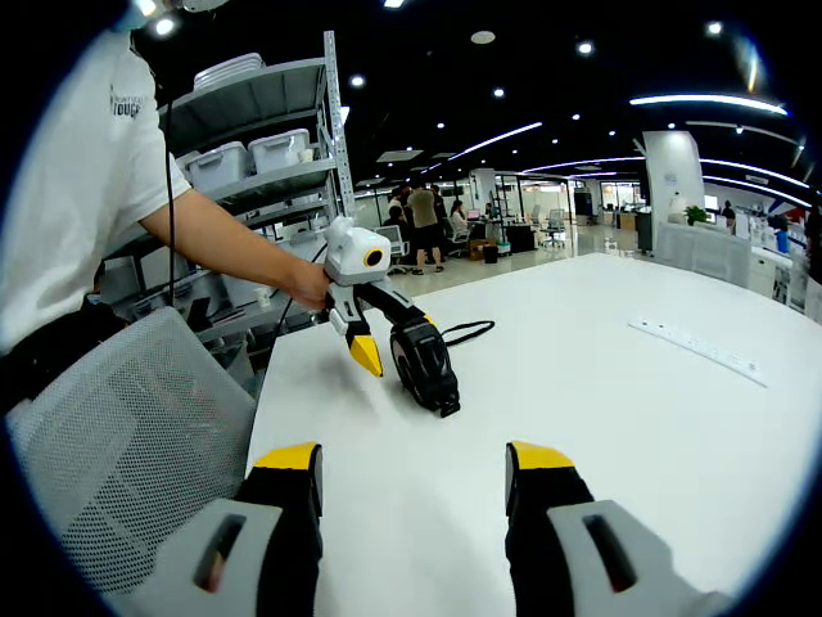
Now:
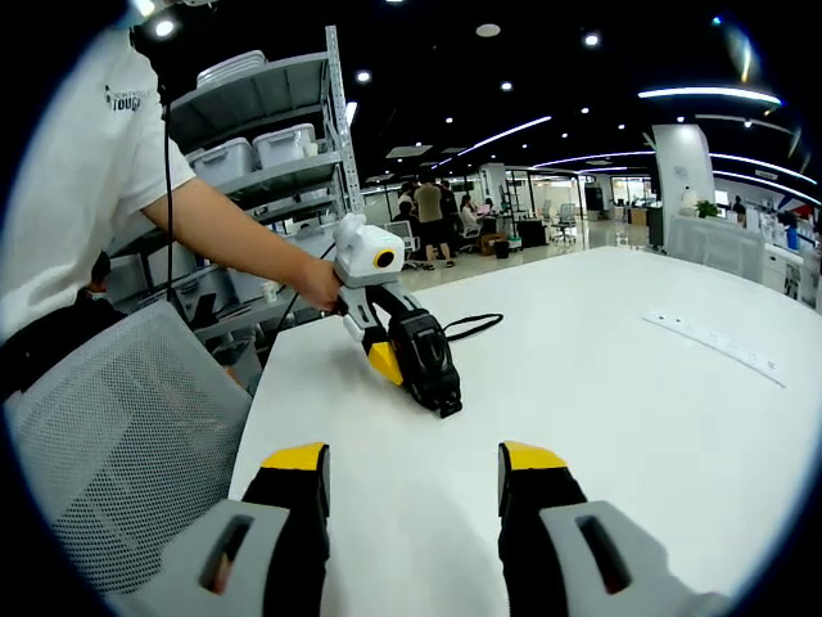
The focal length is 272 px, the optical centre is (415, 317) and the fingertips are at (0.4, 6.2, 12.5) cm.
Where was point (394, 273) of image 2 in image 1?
[382, 271]
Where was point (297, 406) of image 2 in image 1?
[302, 409]
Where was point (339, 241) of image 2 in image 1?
[330, 241]
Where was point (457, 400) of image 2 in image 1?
[456, 401]
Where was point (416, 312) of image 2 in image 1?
[417, 321]
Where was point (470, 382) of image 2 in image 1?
[465, 384]
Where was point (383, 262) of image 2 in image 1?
[372, 261]
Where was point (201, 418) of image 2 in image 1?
[206, 422]
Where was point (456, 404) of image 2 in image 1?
[454, 405]
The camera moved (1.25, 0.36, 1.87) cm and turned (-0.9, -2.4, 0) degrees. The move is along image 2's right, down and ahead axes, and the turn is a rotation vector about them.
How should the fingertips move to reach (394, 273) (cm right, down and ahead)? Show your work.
In image 1: (382, 271)
Lens distortion: small
With the camera's turn undone = (382, 271) rotated by (0.9, 2.4, 0) degrees = (393, 267)
Parallax in y = 267 - 273 = -6 px, too small to triangulate
Depth ≈ 33.5 cm
Right of the camera = (x - centre x) × depth / focal length = (394 - 415) × 33.5 / 272 = -2.6 cm
Down from the camera = (y - centre y) × depth / focal length = (273 - 317) × 33.5 / 272 = -5.4 cm
Offset = (right, down, depth) - fingertips = (-2.6, -5.4, 33.5) - (0.4, 6.2, 12.5) = (-3.0, -11.6, 21.0) cm
Would closing now pinch that exact spot? no
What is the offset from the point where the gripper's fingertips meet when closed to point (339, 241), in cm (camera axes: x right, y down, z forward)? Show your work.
In image 1: (330, 241)
Lens distortion: small
With the camera's turn undone = (330, 241) rotated by (0.9, 2.4, 0) degrees = (342, 237)
Parallax in y = 237 - 241 = -4 px, too small to triangulate
Depth ≈ 29.6 cm
Right of the camera ≈ -8.7 cm
Down from the camera ≈ -8.8 cm
Offset = (right, down, depth) - fingertips = (-8.7, -8.8, 29.6) - (0.4, 6.2, 12.5) = (-9.1, -15.0, 17.1) cm
Would closing now pinch that exact spot? no
